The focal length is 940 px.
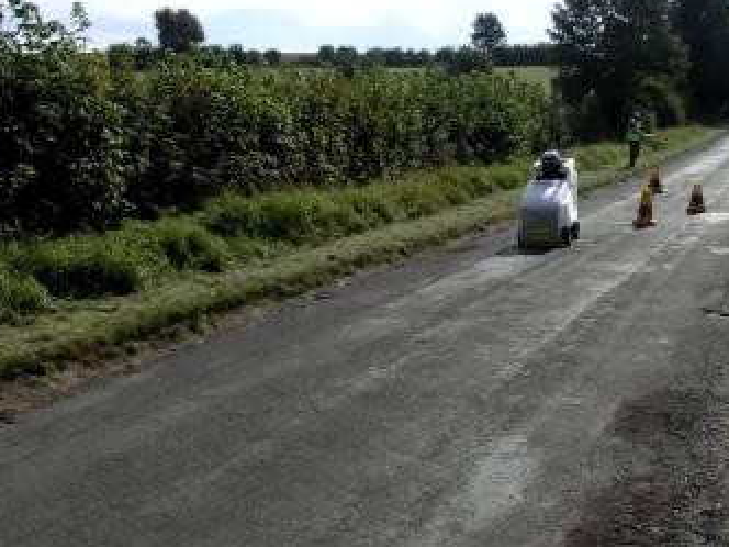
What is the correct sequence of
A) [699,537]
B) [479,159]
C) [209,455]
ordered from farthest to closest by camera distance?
[479,159] > [209,455] > [699,537]

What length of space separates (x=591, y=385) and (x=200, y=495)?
12.5 feet

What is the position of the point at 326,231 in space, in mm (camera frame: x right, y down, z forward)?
(-647, -729, 16323)

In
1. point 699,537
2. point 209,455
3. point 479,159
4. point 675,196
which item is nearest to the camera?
point 699,537

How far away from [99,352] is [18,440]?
7.24ft

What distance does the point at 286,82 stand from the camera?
19758 mm

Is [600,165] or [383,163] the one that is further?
[600,165]

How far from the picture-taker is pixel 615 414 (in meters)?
7.59

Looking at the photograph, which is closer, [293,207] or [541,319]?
[541,319]

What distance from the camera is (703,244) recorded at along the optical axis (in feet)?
53.7

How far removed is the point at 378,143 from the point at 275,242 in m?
7.80

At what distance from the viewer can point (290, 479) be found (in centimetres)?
632

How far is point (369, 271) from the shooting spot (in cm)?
1432

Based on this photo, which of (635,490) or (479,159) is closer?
(635,490)

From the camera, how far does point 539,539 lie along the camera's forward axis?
540 cm

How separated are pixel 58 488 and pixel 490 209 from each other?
1551 cm

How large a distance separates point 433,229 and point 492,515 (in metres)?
12.1

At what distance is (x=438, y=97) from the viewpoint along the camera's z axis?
87.6 ft

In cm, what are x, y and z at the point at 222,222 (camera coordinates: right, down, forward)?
(-219, -80, 1490)

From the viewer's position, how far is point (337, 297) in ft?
40.7

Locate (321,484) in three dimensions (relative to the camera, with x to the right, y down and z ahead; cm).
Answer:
(-26, 135, 623)

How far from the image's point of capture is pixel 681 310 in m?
11.2

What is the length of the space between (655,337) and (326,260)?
18.2ft
